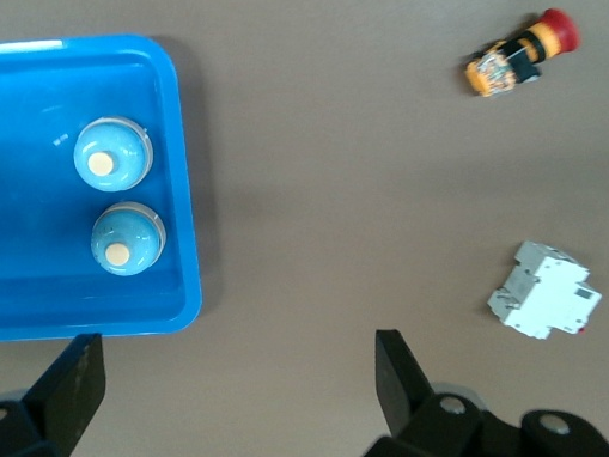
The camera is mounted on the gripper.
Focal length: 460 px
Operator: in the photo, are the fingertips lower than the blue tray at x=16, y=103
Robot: Yep.
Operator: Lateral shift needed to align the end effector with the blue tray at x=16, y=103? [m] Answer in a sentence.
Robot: The lateral move that lines the hand up with the blue tray at x=16, y=103 is 0.203 metres left.
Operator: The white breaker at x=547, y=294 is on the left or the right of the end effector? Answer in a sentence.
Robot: With the gripper as reference, the white breaker at x=547, y=294 sits to the right.
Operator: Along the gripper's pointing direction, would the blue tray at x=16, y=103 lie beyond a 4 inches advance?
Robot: Yep
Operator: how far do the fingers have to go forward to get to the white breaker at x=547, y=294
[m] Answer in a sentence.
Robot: The approach-axis offset between the TCP and the white breaker at x=547, y=294 is 0.232 metres.
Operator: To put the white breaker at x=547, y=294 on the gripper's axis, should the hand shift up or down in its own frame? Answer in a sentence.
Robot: In the gripper frame, the vertical direction toward the white breaker at x=547, y=294 is down.
